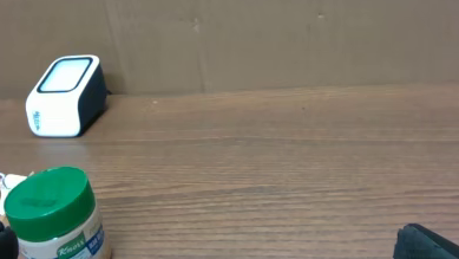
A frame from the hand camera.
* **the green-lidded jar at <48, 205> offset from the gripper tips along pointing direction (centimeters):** 15.8
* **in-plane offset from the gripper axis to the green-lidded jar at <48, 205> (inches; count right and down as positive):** [-4.9, 4.8]
